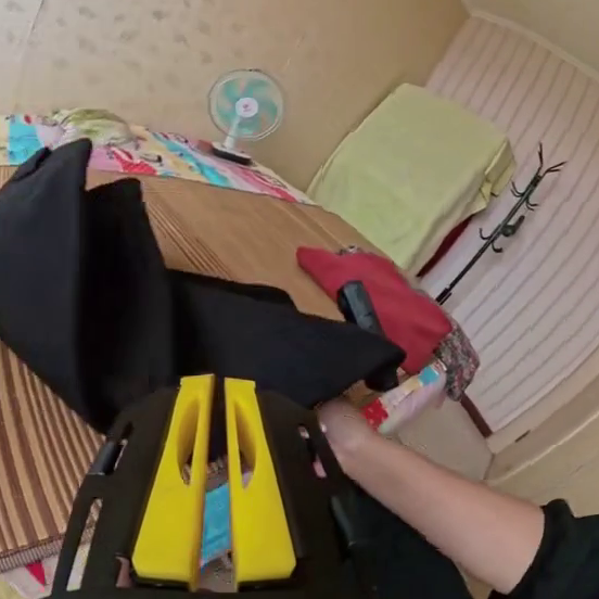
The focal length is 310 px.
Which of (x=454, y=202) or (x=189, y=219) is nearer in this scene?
(x=189, y=219)

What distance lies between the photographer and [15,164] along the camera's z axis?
525 mm

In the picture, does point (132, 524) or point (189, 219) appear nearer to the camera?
point (132, 524)

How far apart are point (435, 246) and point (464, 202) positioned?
388 millimetres

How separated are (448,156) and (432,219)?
19.52 inches

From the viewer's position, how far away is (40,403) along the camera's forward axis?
19.9 centimetres

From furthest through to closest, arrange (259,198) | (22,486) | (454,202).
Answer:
1. (454,202)
2. (259,198)
3. (22,486)

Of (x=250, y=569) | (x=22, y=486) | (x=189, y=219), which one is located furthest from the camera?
(x=189, y=219)

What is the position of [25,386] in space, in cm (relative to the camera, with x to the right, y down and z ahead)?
(-25.3, 6.6, 20.1)

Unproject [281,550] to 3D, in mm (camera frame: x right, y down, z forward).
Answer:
(-1, 55, 53)

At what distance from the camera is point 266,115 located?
56.08 inches

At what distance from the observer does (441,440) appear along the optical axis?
1879 mm

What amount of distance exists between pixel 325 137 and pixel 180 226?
6.270 ft

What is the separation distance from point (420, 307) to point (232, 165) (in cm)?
109.2

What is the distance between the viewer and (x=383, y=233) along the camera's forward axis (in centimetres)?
216.3

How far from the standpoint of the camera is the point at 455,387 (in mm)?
794

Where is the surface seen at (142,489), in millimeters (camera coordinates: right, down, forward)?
(-38, 46, 59)

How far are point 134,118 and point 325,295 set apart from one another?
133.9cm

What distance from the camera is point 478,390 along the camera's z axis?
239.8 cm

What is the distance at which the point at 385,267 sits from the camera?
2.615 feet

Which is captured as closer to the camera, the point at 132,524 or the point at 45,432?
the point at 132,524

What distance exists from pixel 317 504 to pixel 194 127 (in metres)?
1.850

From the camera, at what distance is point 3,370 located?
19.8 cm
